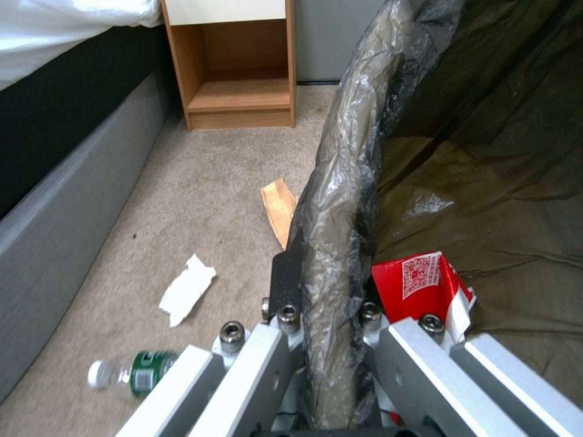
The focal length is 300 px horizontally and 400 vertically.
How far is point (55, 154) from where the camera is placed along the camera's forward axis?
0.622 m

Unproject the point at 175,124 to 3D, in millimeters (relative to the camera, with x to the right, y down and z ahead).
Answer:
(-396, -235, 1009)

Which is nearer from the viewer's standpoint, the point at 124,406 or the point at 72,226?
the point at 124,406

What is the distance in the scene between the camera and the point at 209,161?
0.881 meters

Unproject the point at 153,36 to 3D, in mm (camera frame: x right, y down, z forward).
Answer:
(-419, -412, 899)

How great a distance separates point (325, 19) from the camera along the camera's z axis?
104.0 centimetres

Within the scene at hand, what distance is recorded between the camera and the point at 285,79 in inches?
41.38

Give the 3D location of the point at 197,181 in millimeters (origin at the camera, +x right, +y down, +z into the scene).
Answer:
(-262, -73, 822)

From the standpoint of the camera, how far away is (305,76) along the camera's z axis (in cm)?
114.4

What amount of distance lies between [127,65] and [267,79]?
45.0cm

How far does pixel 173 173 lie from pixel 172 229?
0.600 feet

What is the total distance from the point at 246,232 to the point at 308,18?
659 mm

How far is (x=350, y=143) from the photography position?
11.0 centimetres

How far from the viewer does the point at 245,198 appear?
77.2cm

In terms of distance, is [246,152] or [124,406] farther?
[246,152]

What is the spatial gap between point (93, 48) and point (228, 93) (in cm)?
40.7

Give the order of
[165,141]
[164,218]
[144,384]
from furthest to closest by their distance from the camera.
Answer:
[165,141]
[164,218]
[144,384]

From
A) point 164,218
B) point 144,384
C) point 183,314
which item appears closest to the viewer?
point 144,384

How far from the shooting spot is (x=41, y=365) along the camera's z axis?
0.531 metres

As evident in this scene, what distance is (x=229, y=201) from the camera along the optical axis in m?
0.771

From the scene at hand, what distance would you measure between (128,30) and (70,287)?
51.6 centimetres

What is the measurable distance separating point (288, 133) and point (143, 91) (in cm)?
43.8
